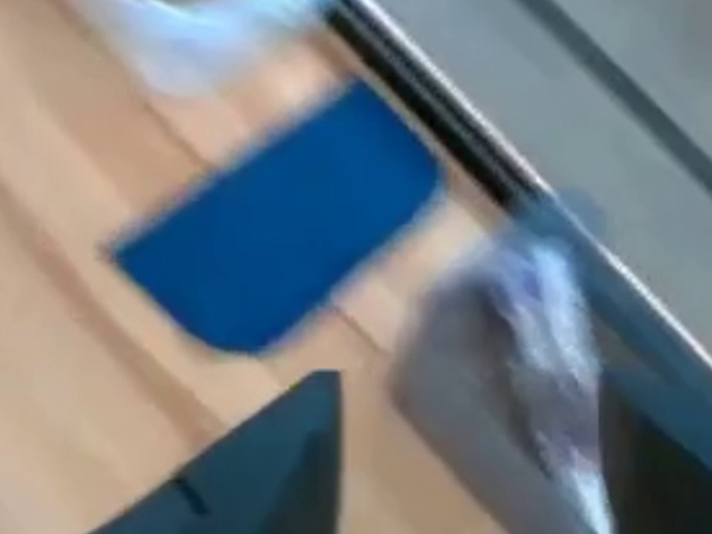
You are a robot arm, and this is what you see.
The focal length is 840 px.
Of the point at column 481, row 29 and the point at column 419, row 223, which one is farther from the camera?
point at column 481, row 29
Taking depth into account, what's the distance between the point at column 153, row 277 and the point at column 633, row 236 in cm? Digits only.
135.7
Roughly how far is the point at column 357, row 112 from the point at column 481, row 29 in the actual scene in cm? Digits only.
133.9
